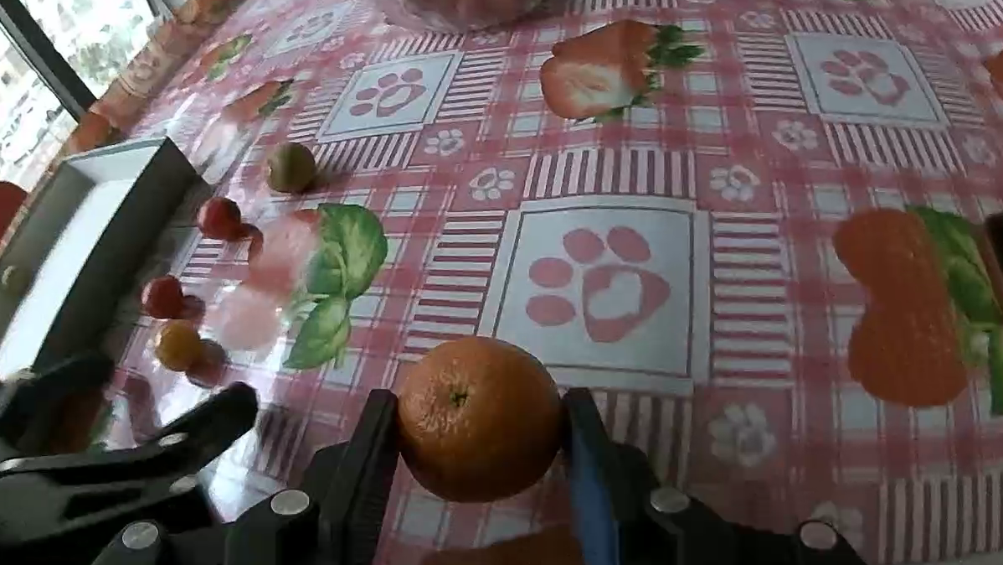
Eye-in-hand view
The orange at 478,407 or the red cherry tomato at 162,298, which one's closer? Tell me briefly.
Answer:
The orange, by the look of it.
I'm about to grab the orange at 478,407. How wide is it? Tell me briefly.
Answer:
Best guess: 1.3 inches.
